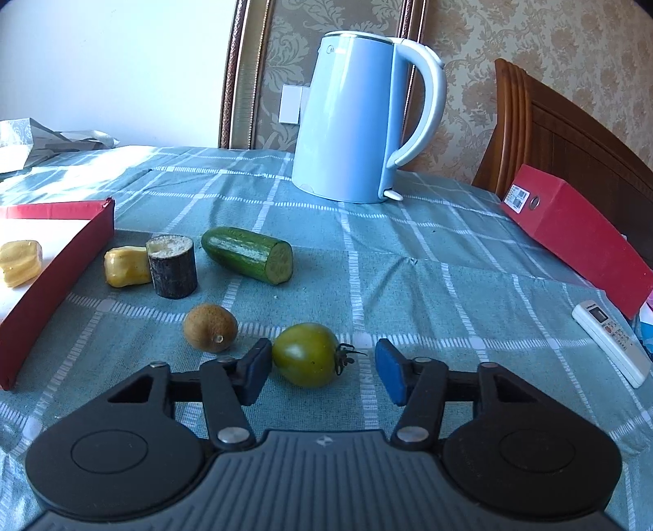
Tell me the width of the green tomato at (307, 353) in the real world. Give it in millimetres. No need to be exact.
About 35mm
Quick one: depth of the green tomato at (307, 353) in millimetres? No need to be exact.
About 141mm
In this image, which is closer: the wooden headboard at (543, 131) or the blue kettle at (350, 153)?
The blue kettle
